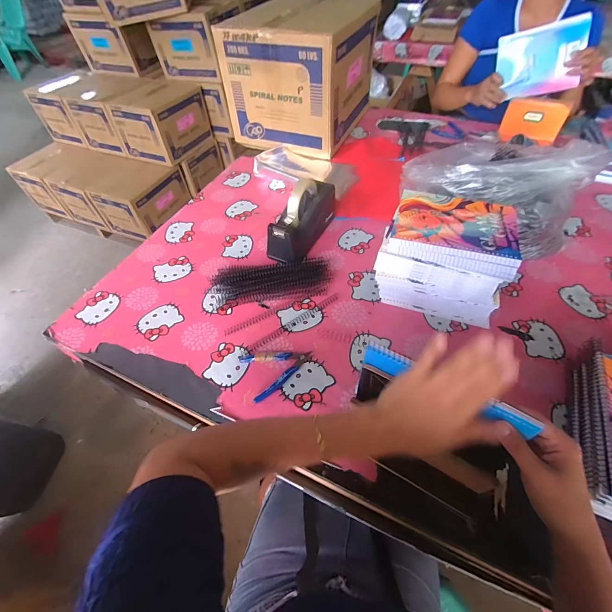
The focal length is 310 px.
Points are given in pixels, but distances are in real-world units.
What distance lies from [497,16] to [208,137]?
5.546 ft

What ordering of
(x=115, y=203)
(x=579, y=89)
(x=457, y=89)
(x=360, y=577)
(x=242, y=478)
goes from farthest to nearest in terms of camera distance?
(x=115, y=203) → (x=457, y=89) → (x=579, y=89) → (x=360, y=577) → (x=242, y=478)

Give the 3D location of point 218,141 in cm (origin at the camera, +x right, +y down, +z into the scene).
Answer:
(-62.1, -116.1, 220.4)

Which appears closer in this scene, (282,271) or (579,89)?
(282,271)

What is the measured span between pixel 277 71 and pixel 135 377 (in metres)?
0.852

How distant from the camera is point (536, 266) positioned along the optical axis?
670mm

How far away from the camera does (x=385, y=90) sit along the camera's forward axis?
2.410 meters

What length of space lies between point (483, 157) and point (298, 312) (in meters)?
0.546

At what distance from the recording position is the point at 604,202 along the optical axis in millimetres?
811

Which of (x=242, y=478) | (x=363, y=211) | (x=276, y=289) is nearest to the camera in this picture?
(x=242, y=478)

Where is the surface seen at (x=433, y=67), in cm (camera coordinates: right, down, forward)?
(71.6, -134.3, 175.6)

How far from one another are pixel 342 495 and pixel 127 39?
2.733m

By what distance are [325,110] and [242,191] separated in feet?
1.048

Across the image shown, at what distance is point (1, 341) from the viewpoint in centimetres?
174.7

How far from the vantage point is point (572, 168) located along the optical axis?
0.581 metres

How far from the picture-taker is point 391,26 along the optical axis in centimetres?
179.0

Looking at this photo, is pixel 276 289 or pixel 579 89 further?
pixel 579 89

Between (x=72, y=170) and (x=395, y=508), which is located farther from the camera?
(x=72, y=170)

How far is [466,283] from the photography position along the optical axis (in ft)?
1.726

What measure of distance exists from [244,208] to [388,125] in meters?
0.630

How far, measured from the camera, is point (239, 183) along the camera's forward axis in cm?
91.8

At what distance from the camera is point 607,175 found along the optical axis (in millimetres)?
844

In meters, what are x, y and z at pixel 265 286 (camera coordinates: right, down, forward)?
(-0.086, -0.041, 0.659)
